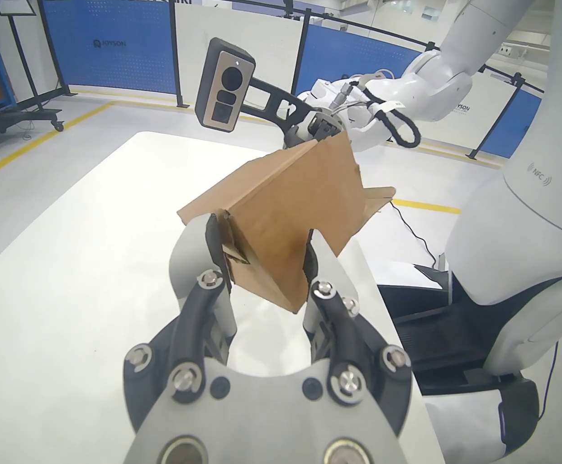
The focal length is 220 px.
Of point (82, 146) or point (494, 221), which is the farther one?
point (82, 146)

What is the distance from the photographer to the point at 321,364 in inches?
2.46

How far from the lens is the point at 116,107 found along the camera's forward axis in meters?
2.429

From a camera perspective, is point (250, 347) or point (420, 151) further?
point (420, 151)

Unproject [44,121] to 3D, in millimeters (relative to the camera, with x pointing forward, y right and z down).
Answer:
(1897, -2411, -1135)

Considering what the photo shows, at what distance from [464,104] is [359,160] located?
1.926 meters

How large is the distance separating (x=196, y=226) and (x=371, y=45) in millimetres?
3319

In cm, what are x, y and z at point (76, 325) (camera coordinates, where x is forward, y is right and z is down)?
(22.8, -24.3, 11.1)

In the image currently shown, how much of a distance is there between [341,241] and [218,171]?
466mm

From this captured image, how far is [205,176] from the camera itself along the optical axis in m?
0.526

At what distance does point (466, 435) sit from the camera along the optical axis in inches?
17.10

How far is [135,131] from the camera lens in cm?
204.8

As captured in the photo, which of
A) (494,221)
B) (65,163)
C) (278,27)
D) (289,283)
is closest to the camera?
(289,283)

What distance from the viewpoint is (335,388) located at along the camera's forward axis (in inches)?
2.14

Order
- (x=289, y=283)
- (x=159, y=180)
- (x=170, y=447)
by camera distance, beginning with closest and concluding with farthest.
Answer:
(x=170, y=447)
(x=289, y=283)
(x=159, y=180)

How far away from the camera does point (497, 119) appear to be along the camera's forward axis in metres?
3.002

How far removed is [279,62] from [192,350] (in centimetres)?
318.4

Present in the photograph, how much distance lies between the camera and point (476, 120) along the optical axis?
3.036 meters

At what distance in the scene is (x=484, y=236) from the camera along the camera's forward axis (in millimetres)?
353

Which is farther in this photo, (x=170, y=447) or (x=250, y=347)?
(x=250, y=347)

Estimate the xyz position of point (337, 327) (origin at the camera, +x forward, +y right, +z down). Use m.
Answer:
(0.073, 0.019, 0.032)

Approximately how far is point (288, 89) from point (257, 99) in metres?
0.418

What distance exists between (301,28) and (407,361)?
10.402 ft
